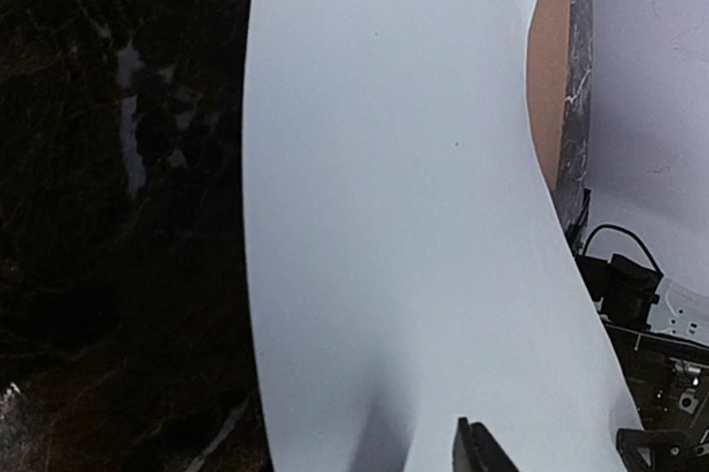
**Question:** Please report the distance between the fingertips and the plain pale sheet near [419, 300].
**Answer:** 6.9 cm

